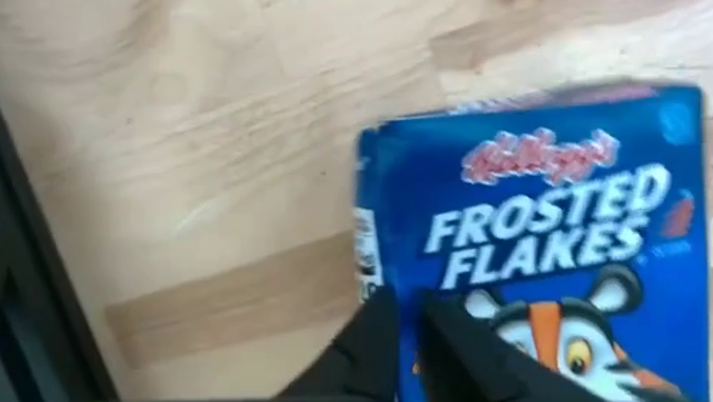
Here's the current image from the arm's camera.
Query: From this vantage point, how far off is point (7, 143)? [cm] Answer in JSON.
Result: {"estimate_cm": 13.4}
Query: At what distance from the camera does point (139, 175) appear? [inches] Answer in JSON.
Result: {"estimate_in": 5.4}
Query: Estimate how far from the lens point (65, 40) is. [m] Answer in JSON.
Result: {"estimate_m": 0.133}
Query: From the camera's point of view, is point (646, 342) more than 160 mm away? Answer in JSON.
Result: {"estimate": false}
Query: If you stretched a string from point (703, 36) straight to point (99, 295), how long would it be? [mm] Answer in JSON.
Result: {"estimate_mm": 197}
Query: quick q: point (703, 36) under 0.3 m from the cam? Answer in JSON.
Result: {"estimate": true}
